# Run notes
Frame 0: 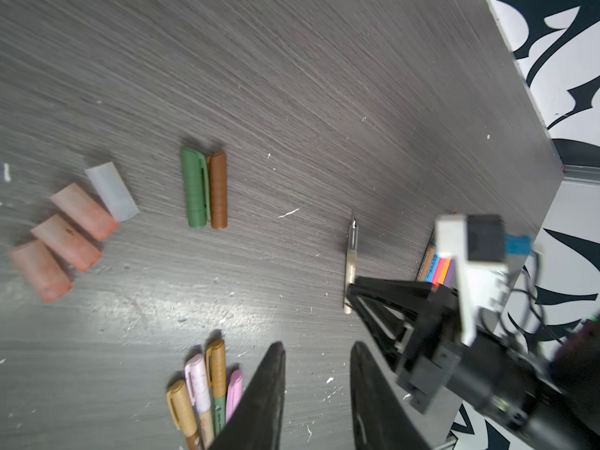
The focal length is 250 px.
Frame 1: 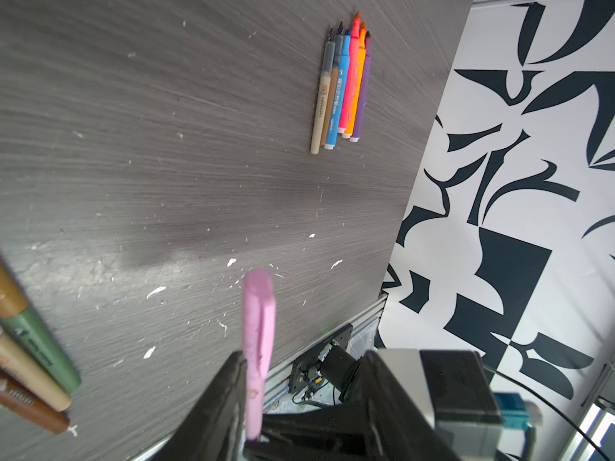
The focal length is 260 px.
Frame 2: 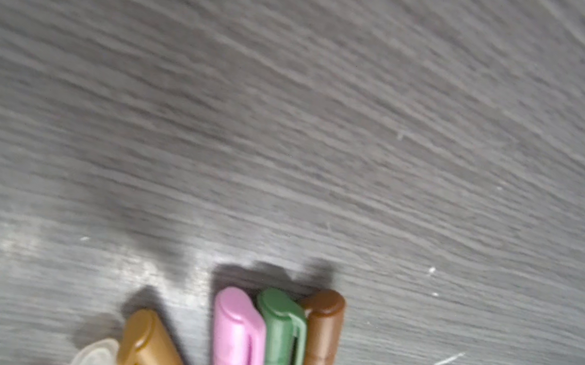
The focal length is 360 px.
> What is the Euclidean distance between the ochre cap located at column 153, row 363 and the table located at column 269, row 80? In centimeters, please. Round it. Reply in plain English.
About 8 cm, straight-line.
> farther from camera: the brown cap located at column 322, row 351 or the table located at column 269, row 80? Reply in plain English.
The brown cap sits farther back.
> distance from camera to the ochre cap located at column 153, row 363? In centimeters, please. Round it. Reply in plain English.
I'd estimate 10 cm.
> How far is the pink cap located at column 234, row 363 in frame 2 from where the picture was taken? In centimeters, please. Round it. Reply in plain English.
Approximately 11 cm.
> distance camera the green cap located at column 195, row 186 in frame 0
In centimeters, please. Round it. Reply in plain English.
Its depth is about 19 cm.
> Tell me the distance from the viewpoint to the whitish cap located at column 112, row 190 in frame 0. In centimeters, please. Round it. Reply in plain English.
I'd estimate 17 cm.
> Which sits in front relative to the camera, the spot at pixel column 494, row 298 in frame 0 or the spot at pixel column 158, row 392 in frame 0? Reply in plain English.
It's the spot at pixel column 494, row 298 in frame 0.
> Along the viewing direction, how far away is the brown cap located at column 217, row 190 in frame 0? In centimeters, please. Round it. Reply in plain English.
It's about 20 cm away.
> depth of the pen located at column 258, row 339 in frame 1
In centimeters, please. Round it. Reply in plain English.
11 cm from the camera.
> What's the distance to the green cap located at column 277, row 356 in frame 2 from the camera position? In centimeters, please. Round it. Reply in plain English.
Maybe 11 cm.
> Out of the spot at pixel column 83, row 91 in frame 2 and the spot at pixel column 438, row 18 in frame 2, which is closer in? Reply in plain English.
The spot at pixel column 83, row 91 in frame 2 is nearer the lens.
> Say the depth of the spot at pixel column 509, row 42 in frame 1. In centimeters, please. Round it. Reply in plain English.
56 cm, roughly.
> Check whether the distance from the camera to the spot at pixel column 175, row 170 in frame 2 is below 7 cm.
No.
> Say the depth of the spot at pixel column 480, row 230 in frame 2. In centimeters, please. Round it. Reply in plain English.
I'd estimate 14 cm.
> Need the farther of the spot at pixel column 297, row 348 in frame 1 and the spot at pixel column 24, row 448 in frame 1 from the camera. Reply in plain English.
The spot at pixel column 297, row 348 in frame 1 is further away.
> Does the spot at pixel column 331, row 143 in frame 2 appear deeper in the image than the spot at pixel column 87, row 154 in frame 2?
Yes.
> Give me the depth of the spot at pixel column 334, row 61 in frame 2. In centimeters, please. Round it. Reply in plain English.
10 cm or so.
